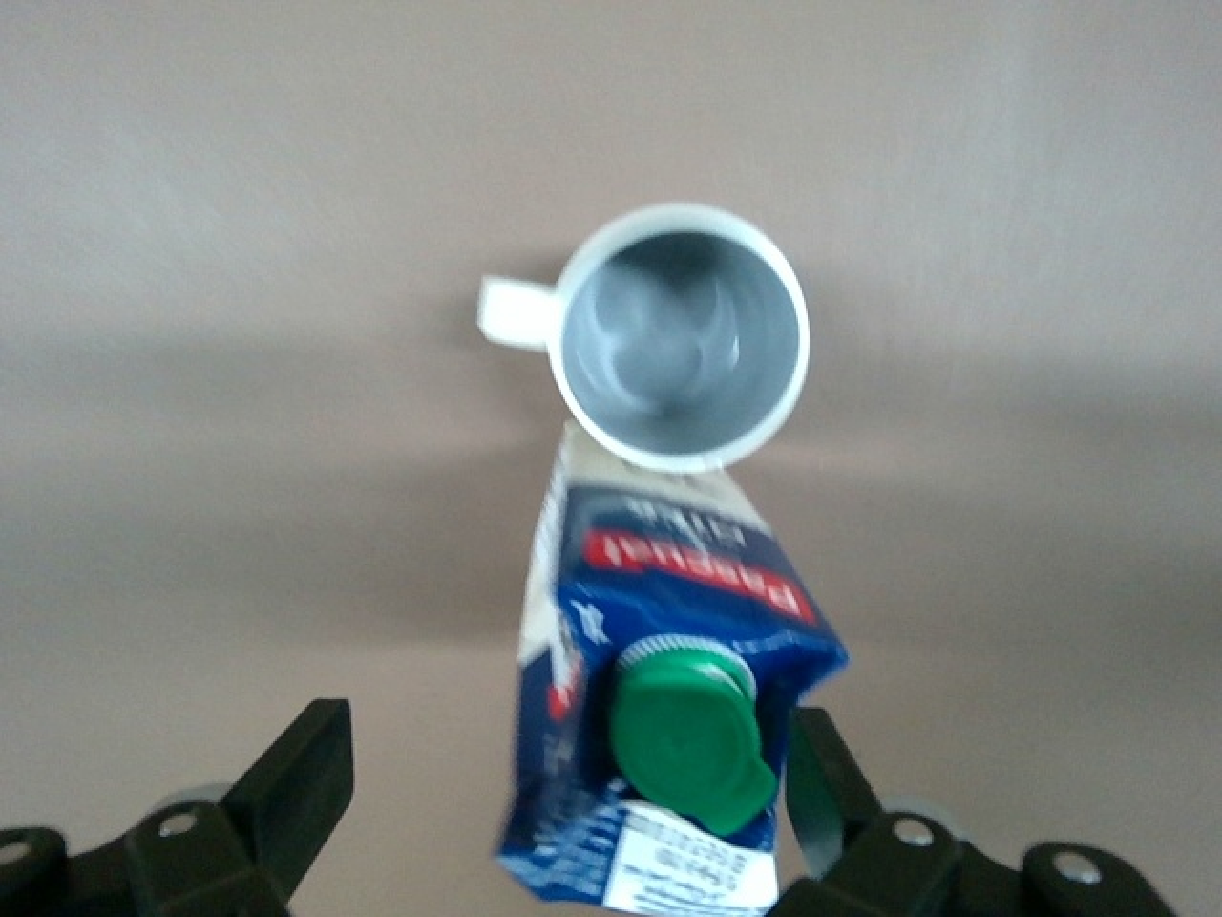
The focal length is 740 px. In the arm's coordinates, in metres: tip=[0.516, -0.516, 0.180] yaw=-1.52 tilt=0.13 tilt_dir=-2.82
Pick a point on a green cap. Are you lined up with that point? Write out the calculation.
Green cap: at (684, 730)
Spot straight below the gripper: (570, 746)
Offset right in the picture ~ 0.024 m
Offset up in the picture ~ 0.008 m
Picture right, in the arm's axes = (cos(yaw), sin(yaw)) = (cos(-1.52), sin(-1.52)) = (0.051, -0.999)
Picture up, in the arm's axes = (-sin(yaw), cos(yaw)) = (0.999, 0.051)
Move = offset right * picture right + offset up * picture up = 0.024 * (0.051, -0.999) + 0.008 * (0.999, 0.051) = (0.009, -0.024) m
New position = tip + move = (0.516, -0.516) + (0.009, -0.024) = (0.525, -0.540) m
Distance to move = sqrt(0.009**2 + (-0.024)**2) = 0.026 m
Lined up (within 0.02 m)? 0.026 >= 0.02, so no
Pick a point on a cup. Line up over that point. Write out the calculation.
Cup: at (673, 325)
Spot straight below the gripper: (570, 746)
Offset right in the picture ~ 0.042 m
Offset up in the picture ~ 0.087 m
Picture right, in the arm's axes = (cos(yaw), sin(yaw)) = (cos(-1.52), sin(-1.52)) = (0.051, -0.999)
Picture up, in the arm's axes = (-sin(yaw), cos(yaw)) = (0.999, 0.051)
Move = offset right * picture right + offset up * picture up = 0.042 * (0.051, -0.999) + 0.087 * (0.999, 0.051) = (0.089, -0.038) m
New position = tip + move = (0.516, -0.516) + (0.089, -0.038) = (0.605, -0.554) m
Distance to move = sqrt(0.089**2 + (-0.038)**2) = 0.097 m
Lined up before moving (within 0.02 m)? 0.097 >= 0.02, so no
